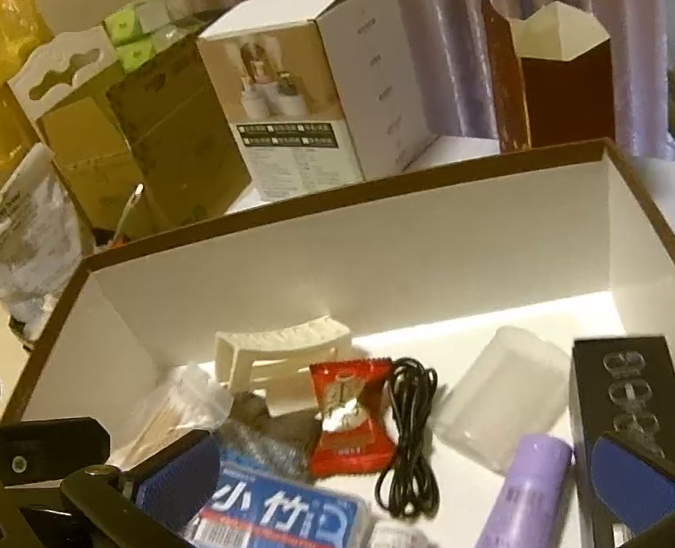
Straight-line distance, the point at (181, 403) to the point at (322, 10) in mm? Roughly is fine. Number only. 301
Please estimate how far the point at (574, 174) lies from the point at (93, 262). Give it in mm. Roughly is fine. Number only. 310
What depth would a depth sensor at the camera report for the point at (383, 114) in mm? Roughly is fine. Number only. 495
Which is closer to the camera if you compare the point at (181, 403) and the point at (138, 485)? point at (138, 485)
